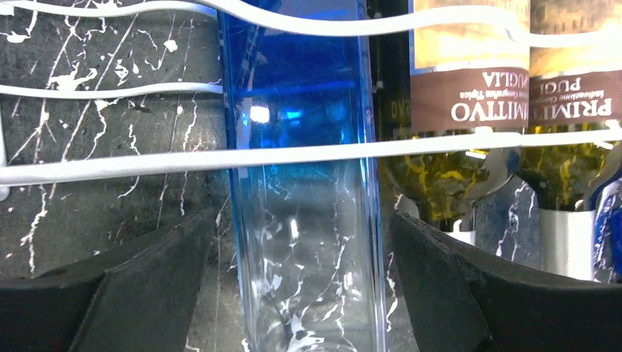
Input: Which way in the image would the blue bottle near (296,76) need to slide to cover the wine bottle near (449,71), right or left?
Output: right
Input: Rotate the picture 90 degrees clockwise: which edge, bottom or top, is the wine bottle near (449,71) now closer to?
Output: bottom
